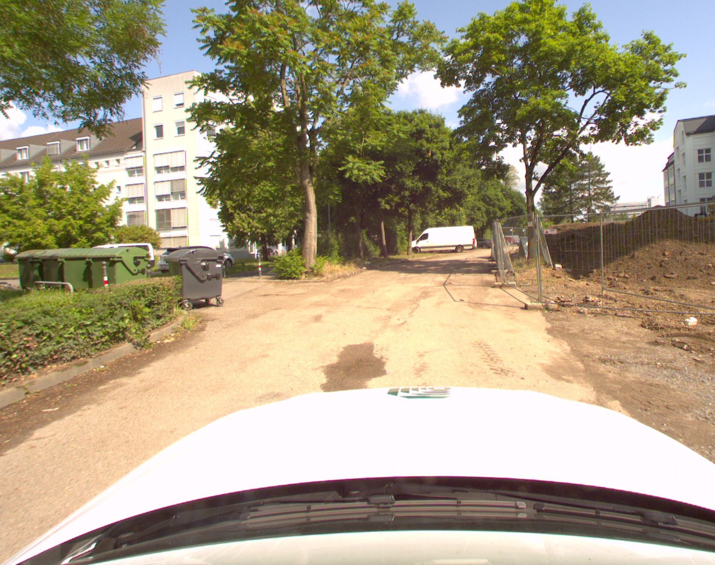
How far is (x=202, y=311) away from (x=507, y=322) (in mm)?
6539

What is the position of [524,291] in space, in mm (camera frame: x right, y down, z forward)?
(4469, 248, 9861)

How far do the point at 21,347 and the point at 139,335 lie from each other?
189 centimetres

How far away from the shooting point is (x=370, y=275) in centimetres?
1617

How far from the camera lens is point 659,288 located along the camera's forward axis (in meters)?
8.73

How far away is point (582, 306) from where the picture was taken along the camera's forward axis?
749 centimetres

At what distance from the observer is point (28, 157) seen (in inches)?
2246

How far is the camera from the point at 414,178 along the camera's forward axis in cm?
2542

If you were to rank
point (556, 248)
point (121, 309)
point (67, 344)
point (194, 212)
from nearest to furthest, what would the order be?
point (67, 344), point (121, 309), point (556, 248), point (194, 212)

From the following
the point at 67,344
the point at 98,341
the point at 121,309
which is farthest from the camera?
the point at 121,309

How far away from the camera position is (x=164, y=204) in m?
46.4

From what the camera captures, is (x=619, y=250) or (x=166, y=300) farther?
(x=619, y=250)

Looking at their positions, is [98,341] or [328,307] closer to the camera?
[98,341]

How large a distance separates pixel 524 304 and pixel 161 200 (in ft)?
157

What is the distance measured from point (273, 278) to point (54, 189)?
26.1m

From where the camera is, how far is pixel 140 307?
257 inches

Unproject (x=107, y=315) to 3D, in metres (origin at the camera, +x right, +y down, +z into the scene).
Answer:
(-3.22, 0.39, 5.76)

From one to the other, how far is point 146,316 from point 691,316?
891 cm

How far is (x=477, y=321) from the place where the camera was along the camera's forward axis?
275 inches

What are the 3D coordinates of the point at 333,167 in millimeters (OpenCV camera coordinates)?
(-1077, -5701, 19226)

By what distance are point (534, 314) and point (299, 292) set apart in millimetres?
7279

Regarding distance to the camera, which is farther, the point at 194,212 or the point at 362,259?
the point at 194,212

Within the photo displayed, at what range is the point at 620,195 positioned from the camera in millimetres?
62052
